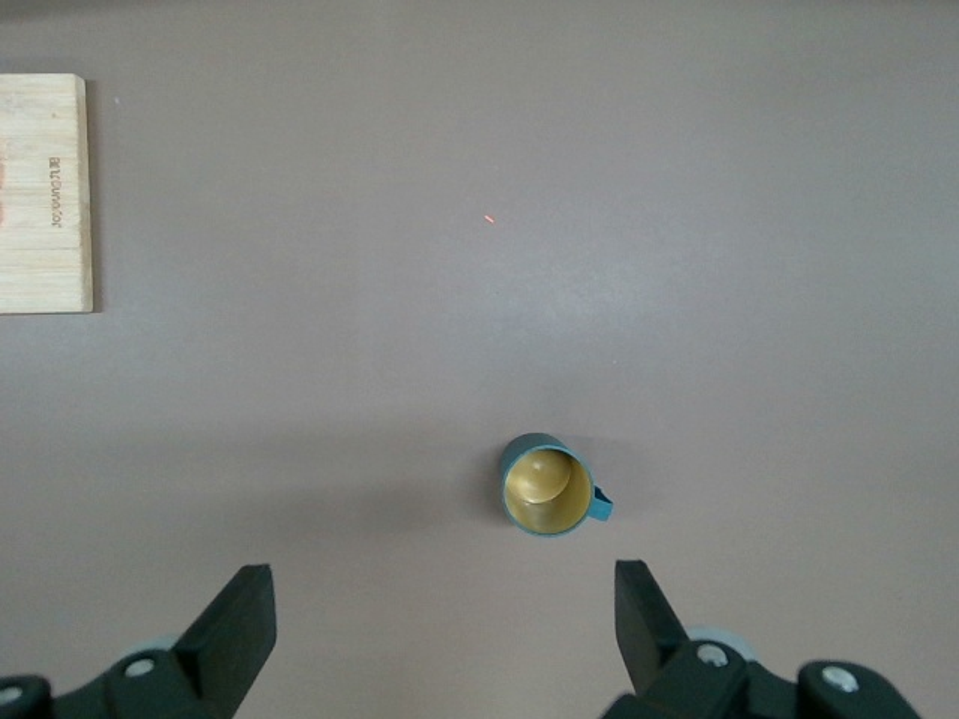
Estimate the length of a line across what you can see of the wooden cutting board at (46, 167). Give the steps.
Physical size ~ 23.8 cm
Opposite edges: (46, 75), (46, 312)
Size in pixels = 312 - 75 = 237 px
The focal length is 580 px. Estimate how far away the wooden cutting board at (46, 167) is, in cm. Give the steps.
Distance from the camera = focal length * physical size / size in pixels = 580 * 23.8 / 237 = 58.2 cm
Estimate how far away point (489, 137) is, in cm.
59.0
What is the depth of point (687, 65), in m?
0.587
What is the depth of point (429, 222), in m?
0.593
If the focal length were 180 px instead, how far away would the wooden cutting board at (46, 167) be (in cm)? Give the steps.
Distance from the camera = focal length * physical size / size in pixels = 180 * 23.8 / 237 = 18.1 cm
